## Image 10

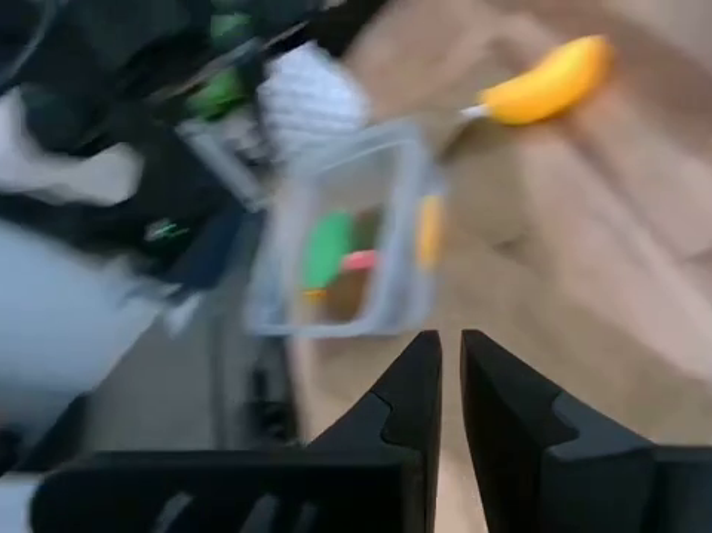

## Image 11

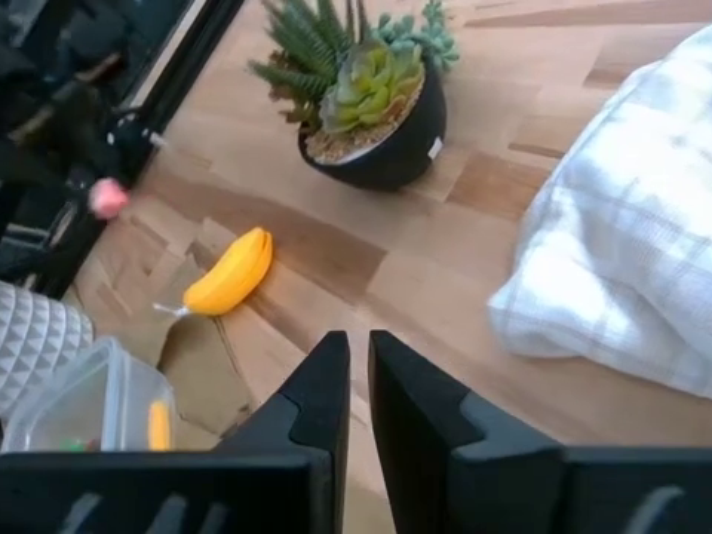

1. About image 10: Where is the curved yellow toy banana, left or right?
right
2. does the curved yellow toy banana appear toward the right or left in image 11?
left
